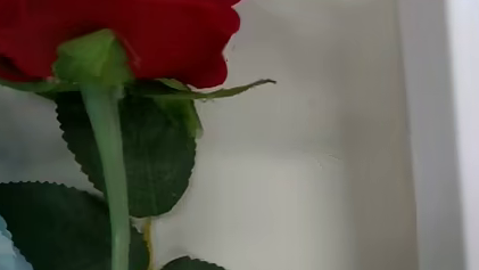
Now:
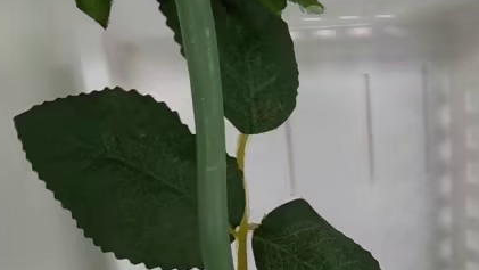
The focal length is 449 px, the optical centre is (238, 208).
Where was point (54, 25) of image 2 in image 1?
out of view
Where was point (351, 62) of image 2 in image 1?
out of view
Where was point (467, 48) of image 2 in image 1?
out of view
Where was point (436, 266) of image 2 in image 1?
out of view
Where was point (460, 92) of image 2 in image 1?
out of view
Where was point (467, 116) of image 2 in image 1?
out of view
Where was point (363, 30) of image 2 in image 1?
out of view
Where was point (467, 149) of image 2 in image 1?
out of view
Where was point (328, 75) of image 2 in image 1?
out of view
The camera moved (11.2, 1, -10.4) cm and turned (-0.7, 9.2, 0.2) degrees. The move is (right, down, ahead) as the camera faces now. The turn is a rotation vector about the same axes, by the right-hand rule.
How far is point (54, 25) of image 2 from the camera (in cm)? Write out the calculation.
Match in image 1: out of view, so can't triangulate
Depth ≈ 24.8 cm
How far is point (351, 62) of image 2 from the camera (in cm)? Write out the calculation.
Match in image 1: out of view, so can't triangulate
Depth ≈ 28.9 cm
